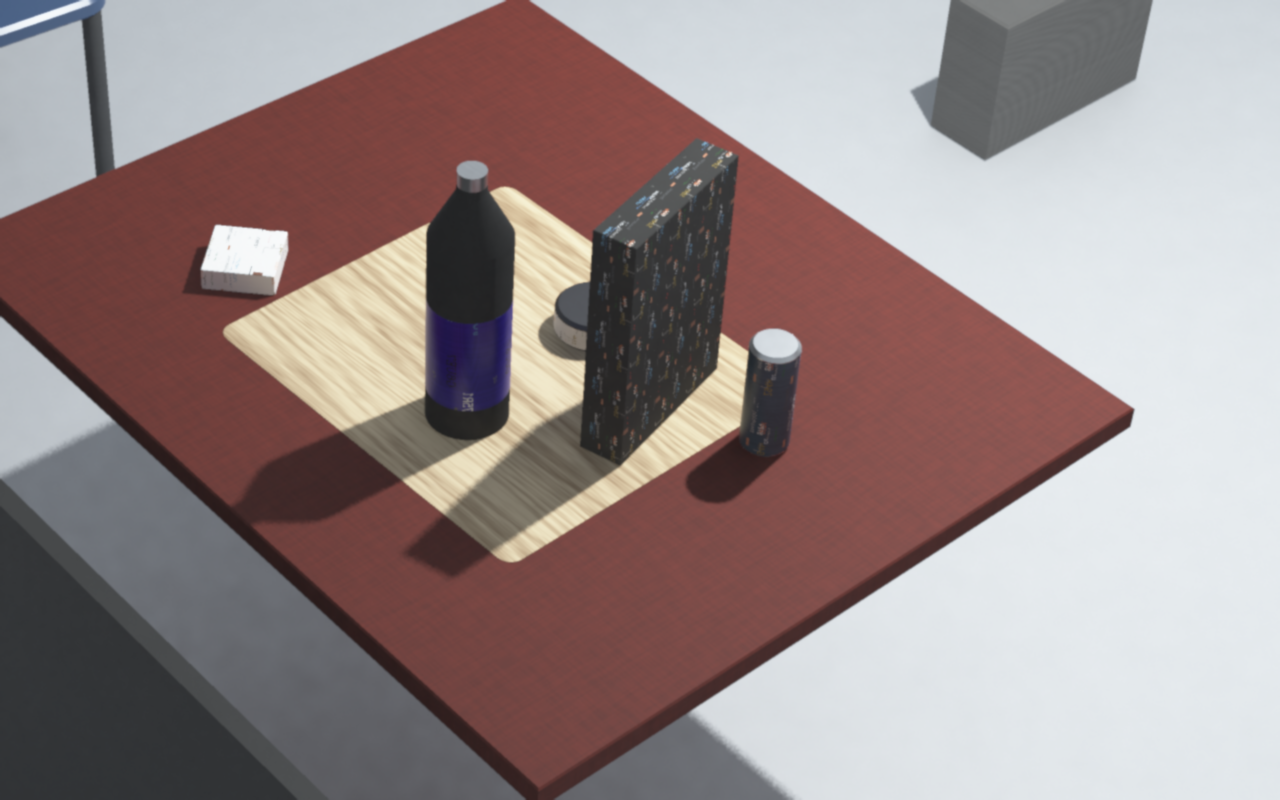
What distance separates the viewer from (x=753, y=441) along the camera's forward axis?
2757mm

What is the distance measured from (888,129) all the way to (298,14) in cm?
100.6

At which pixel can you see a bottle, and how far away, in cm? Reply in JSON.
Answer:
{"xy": [469, 311], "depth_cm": 265.1}

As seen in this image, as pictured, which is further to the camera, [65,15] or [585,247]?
[65,15]

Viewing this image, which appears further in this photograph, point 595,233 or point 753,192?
point 753,192

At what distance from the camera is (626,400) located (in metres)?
2.691

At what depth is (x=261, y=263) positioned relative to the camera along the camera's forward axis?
9.577ft

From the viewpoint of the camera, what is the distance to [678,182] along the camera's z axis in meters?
2.647

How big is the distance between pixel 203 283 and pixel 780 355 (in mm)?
660

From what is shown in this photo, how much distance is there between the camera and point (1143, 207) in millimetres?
4236

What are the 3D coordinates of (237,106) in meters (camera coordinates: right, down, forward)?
(-0.642, -0.468, 4.298)

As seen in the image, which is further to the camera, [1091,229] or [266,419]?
[1091,229]

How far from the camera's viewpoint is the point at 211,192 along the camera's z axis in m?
3.053

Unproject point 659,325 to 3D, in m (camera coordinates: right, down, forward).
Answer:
(0.019, -0.074, 2.687)

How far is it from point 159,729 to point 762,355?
702 millimetres

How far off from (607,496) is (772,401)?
7.56 inches

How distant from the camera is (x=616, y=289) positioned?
2.608 metres

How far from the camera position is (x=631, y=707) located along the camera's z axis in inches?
98.43
